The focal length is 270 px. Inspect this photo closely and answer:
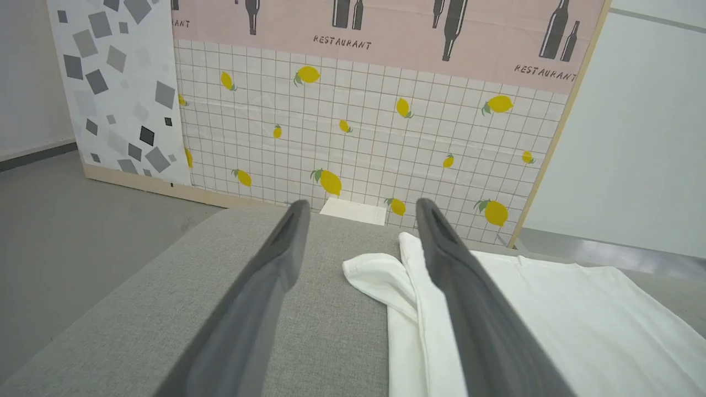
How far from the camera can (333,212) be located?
0.912 meters

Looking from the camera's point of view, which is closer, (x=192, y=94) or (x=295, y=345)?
(x=295, y=345)

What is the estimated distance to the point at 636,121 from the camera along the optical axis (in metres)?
0.888

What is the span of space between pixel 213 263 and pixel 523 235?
3.911 ft

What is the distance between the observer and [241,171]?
1.019 meters

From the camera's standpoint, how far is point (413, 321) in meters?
0.286

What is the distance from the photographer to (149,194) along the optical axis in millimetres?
1135

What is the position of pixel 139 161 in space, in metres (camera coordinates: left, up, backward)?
(0.848, 0.107, -1.077)

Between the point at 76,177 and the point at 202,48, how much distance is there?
0.926 metres

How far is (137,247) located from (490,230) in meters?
1.170

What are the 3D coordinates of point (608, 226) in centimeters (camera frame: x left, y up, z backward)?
(-103.1, -15.7, -104.6)

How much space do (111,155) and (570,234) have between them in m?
1.913

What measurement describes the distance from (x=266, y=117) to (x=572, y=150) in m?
1.095

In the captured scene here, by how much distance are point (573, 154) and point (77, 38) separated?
1.814 metres

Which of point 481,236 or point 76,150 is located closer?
point 481,236

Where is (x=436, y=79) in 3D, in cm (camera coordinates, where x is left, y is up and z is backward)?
(-24.9, 31.7, -78.8)

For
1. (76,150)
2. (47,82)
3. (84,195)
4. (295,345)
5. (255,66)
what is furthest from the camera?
(76,150)

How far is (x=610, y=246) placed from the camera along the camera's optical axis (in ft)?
3.513

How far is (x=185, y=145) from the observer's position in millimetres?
1012

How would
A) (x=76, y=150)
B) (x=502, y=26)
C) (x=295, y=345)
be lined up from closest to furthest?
1. (x=295, y=345)
2. (x=502, y=26)
3. (x=76, y=150)

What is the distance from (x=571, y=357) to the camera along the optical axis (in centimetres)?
26.3

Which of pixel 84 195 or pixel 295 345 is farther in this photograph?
pixel 84 195

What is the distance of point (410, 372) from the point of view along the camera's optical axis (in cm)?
23.6
